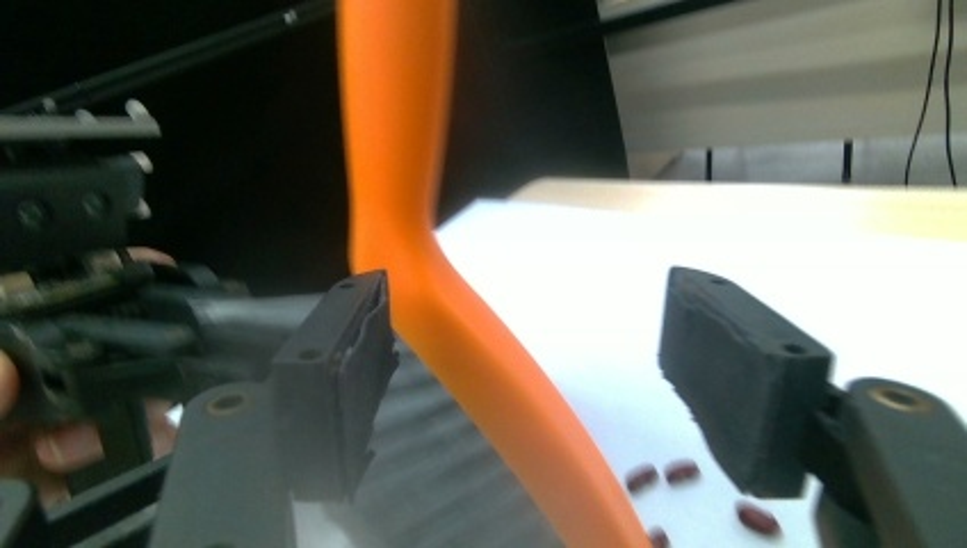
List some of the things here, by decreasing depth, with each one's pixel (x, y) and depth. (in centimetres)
- black panel: [247, 183]; 100.8 cm
- red bean: [639, 478]; 23.7 cm
- red bean: [680, 471]; 23.2 cm
- red bean: [753, 517]; 20.2 cm

